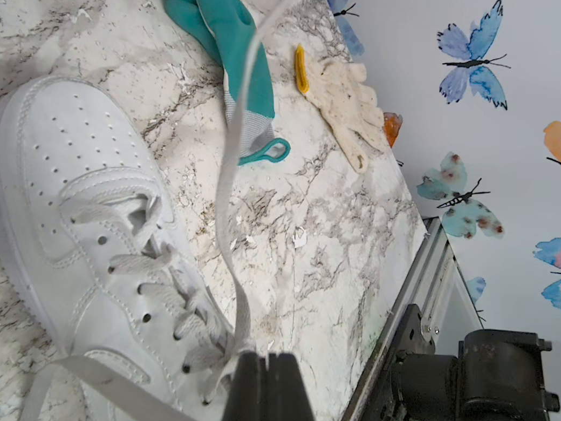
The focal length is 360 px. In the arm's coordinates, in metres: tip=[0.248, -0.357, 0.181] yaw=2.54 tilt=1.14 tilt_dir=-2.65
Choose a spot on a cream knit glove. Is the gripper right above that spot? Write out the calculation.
Cream knit glove: pixel (348, 104)
Spot straight below the gripper: (123, 367)
Error right in the image ≈ 0.301 m
Error up in the image ≈ 0.300 m
Image right, in the arm's axes = (cos(yaw), sin(yaw)) = (cos(2.54), sin(2.54)) = (-0.824, 0.566)
Image up, in the arm's axes = (-sin(yaw), cos(yaw)) = (-0.566, -0.824)
Move = error right * image right + error up * image up = 0.301 * (-0.824, 0.566) + 0.300 * (-0.566, -0.824) = (-0.418, -0.077) m
Target = tip + move = (0.248, -0.357) + (-0.418, -0.077) = (-0.170, -0.434) m
Distance to move = sqrt((-0.418)^2 + (-0.077)^2) = 0.425 m
Lined up (within 0.02 m)? 0.425 >= 0.02, so no
